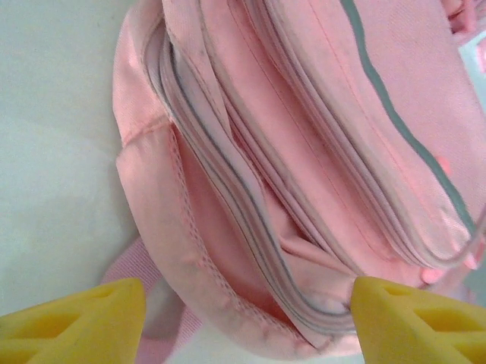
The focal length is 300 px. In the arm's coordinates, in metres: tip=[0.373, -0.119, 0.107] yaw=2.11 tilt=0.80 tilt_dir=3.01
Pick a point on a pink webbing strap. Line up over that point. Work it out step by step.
Pink webbing strap: at (156, 350)
Where the gripper would land: (194, 274)
Gap right in the image ≈ -0.003 m
Gap up in the image ≈ -0.045 m
Image right, in the arm's axes = (cos(yaw), sin(yaw)) = (cos(2.11), sin(2.11)) = (-0.513, 0.858)
Image up, in the arm's axes = (-sin(yaw), cos(yaw)) = (-0.858, -0.513)
Move = gap right × image right + gap up × image up = -0.003 × (-0.513, 0.858) + (-0.045) × (-0.858, -0.513) = (0.040, 0.021) m
Target = tip + move = (0.373, -0.119) + (0.040, 0.021) = (0.413, -0.098) m
Distance to move = √(0.040² + 0.021²) = 0.045 m
Lined up before moving (within 0.02 m)? 0.045 ≥ 0.02, so no
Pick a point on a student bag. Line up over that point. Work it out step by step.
Student bag: at (304, 152)
Where the gripper would land: (194, 274)
Gap right in the image ≈ 0.045 m
Gap up in the image ≈ 0.055 m
Image right, in the arm's axes = (cos(yaw), sin(yaw)) = (cos(2.11), sin(2.11)) = (-0.513, 0.858)
Image up, in the arm's axes = (-sin(yaw), cos(yaw)) = (-0.858, -0.513)
Move = gap right × image right + gap up × image up = 0.045 × (-0.513, 0.858) + 0.055 × (-0.858, -0.513) = (-0.070, 0.010) m
Target = tip + move = (0.373, -0.119) + (-0.070, 0.010) = (0.303, -0.109) m
Distance to move = √((-0.070)² + 0.010²) = 0.071 m
Lined up before moving (within 0.02 m)? 0.071 ≥ 0.02, so no
